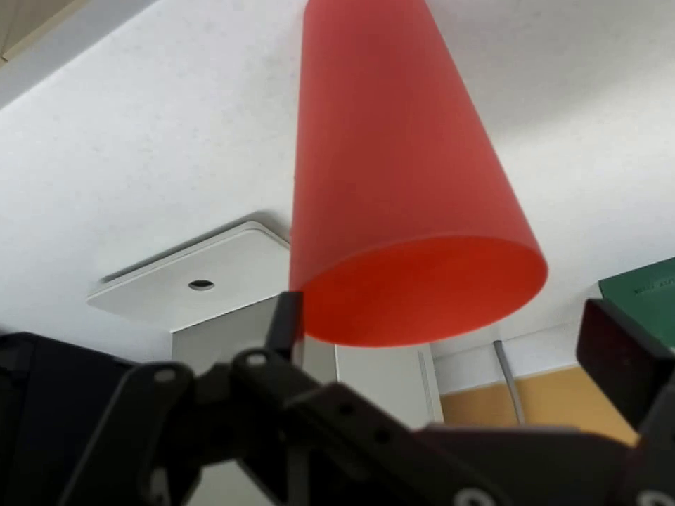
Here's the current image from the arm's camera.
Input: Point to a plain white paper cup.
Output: I can't spot any plain white paper cup.
Input: Are the camera and the surface at [363, 88] separated by more than 40 cm?
Output: No
Input: distance from camera to the surface at [489, 376]? Roughly is fine. Reply in plain English.
Output: It's 69 cm away.
